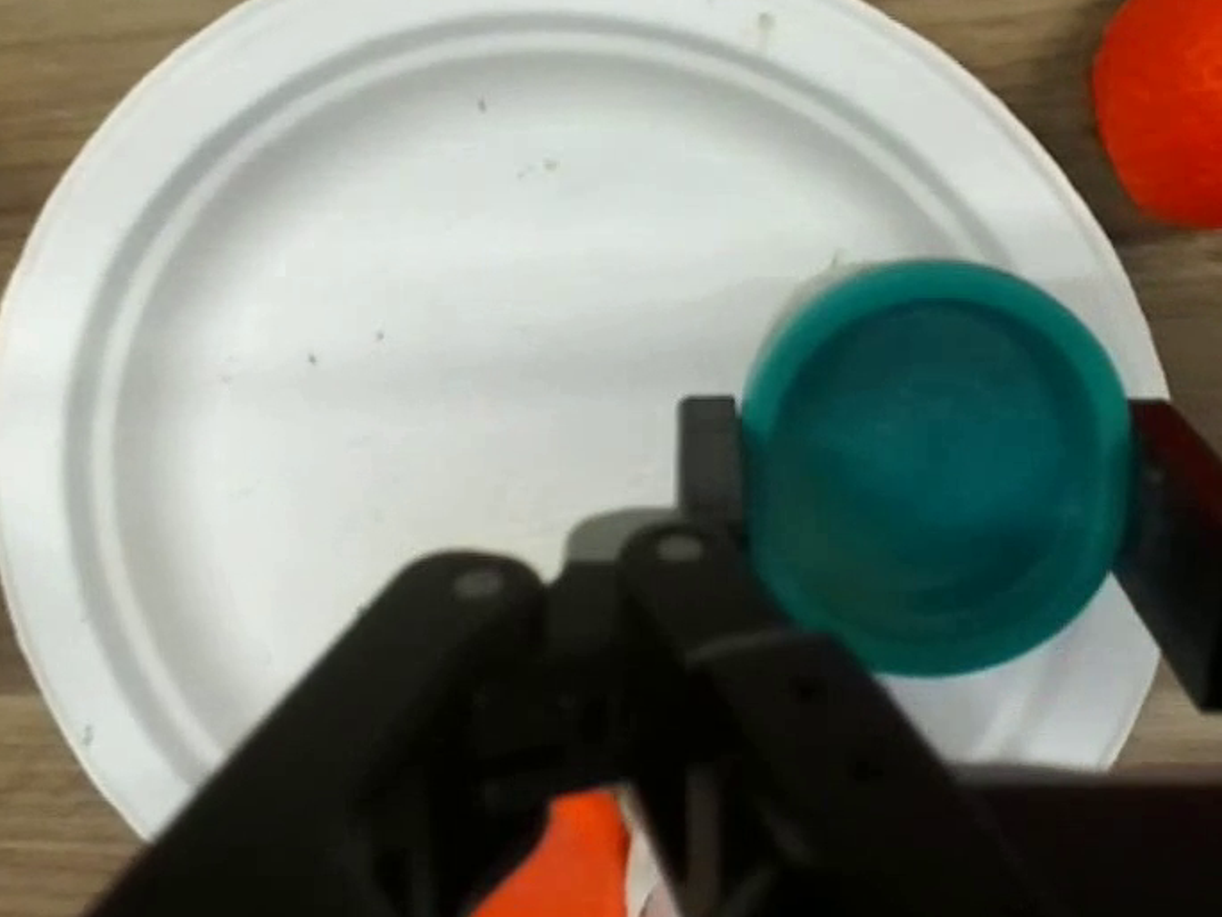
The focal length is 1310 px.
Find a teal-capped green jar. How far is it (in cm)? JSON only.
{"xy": [935, 404], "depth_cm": 16.4}
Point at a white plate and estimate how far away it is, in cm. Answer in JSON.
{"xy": [436, 231], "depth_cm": 24.6}
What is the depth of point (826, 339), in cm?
16.3
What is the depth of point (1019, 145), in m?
0.217
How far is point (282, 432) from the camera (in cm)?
25.8
